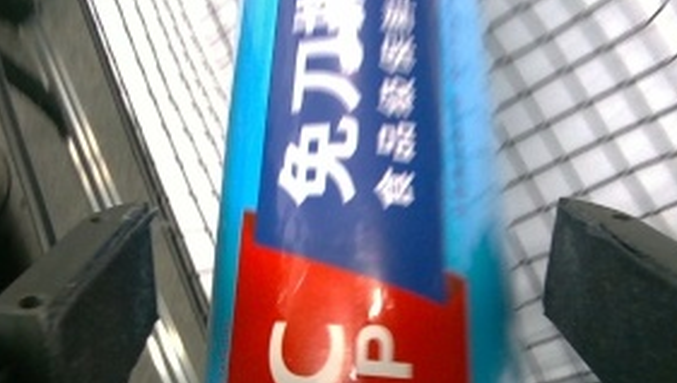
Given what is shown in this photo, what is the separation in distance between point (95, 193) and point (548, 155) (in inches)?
38.27

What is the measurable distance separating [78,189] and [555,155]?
101.5cm

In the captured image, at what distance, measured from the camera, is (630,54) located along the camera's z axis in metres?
0.181

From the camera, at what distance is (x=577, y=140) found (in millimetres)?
189

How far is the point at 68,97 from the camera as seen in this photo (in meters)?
1.016

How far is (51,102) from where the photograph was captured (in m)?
1.039

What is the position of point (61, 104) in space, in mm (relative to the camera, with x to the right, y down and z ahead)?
(-566, -177, 1025)

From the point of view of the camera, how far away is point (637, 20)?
0.181 metres

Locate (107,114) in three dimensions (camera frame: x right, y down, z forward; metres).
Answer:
(-0.445, -0.148, 0.973)

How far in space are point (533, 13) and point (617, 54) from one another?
1.27 inches

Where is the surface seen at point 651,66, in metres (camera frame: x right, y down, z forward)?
(0.101, -0.041, 0.178)

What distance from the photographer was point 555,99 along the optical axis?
0.631ft

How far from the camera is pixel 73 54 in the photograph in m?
1.013

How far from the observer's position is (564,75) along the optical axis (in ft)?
0.626

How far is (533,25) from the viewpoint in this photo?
0.643ft

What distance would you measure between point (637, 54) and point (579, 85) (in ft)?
0.062
